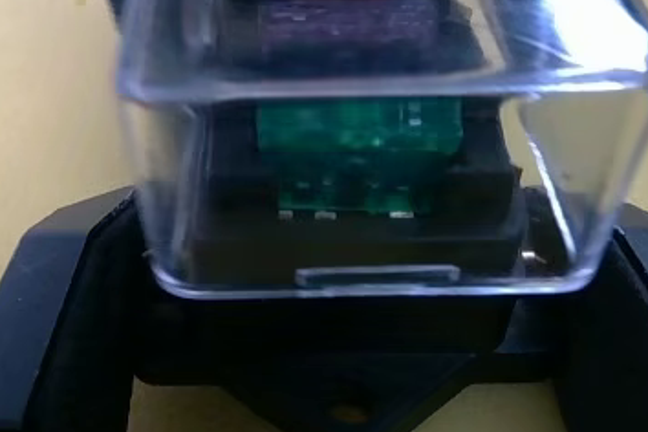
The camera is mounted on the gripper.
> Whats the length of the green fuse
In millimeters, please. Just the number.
17
